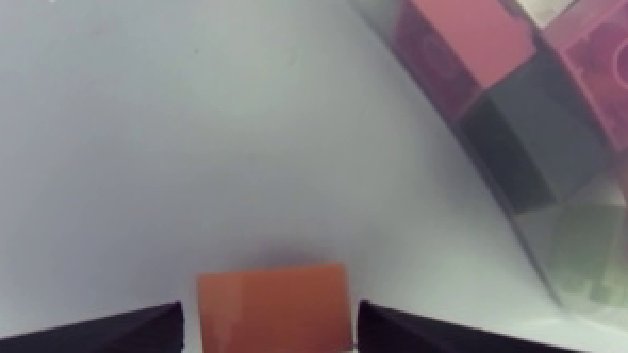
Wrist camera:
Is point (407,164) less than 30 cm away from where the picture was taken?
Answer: Yes
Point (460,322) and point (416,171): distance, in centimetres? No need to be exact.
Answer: 4 cm or so.
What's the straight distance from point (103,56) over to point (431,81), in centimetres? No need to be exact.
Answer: Straight line: 10 cm.
